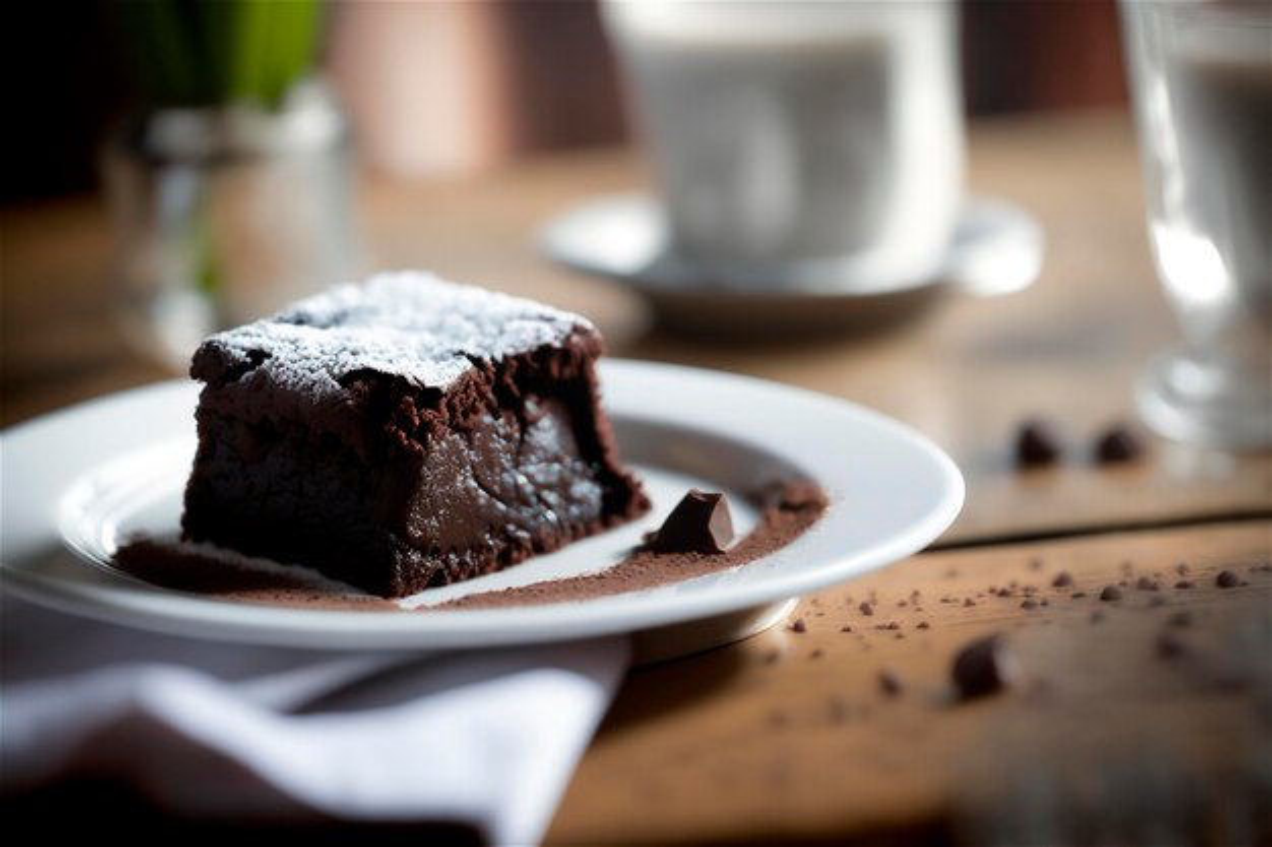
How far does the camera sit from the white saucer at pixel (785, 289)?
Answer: 30.4 inches
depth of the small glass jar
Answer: 31.6 inches
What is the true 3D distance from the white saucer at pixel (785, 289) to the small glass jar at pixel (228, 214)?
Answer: 6.2 inches
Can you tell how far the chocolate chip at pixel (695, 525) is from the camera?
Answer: 23.6 inches
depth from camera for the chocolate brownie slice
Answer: 23.2 inches
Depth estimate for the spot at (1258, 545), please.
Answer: 24.8 inches
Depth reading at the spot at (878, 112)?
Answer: 30.9 inches
